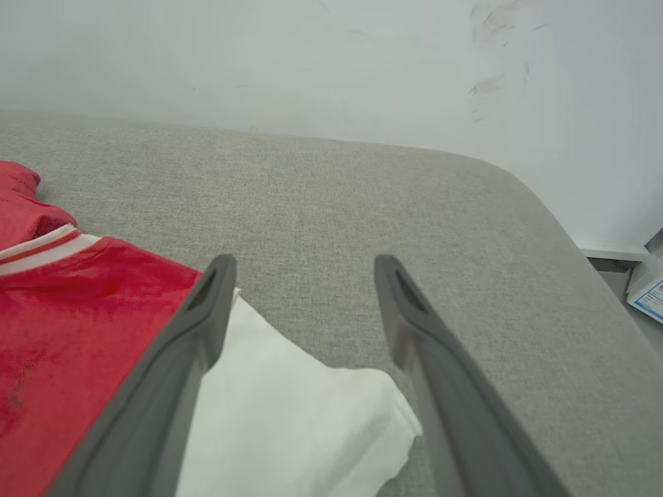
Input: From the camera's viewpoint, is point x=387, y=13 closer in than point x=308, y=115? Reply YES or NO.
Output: YES
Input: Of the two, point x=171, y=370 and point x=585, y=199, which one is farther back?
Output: point x=585, y=199
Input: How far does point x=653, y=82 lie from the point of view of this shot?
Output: 22.3 inches
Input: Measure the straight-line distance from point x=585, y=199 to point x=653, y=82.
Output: 9.0 inches
